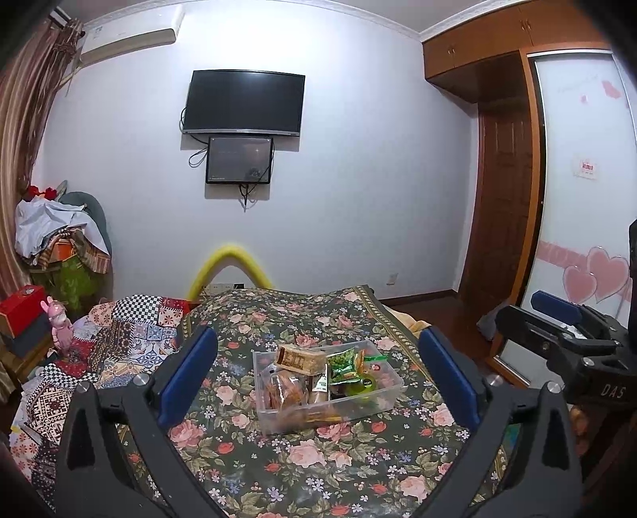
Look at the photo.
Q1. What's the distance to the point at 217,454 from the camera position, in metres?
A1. 0.27

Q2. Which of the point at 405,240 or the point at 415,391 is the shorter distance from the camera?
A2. point at 415,391

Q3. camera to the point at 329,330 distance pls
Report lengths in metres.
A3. 0.67

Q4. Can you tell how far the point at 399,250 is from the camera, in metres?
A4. 1.94

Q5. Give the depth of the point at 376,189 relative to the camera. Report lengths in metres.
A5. 1.72

